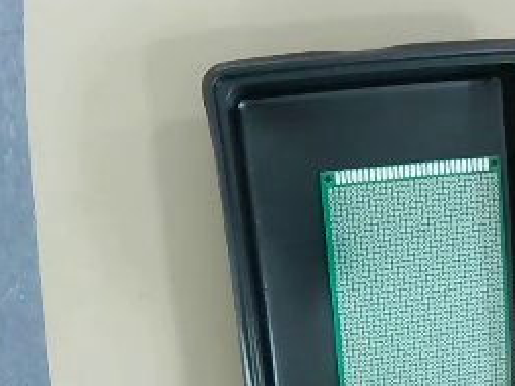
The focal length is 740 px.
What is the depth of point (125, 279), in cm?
31.6
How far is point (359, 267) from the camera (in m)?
0.315
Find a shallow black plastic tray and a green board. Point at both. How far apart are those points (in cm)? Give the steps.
Shallow black plastic tray: pixel (294, 116), depth: about 29.8 cm
Green board: pixel (420, 269), depth: about 31.6 cm
Offset in the image plane: about 8.3 cm
Depth offset = 31.6 - 29.8 = 1.8 cm
Straight-line distance = sqrt(offset in the image plane^2 + depth offset^2) = sqrt(8.3^2 + 1.8^2) = 8.5 cm
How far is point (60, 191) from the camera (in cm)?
30.6
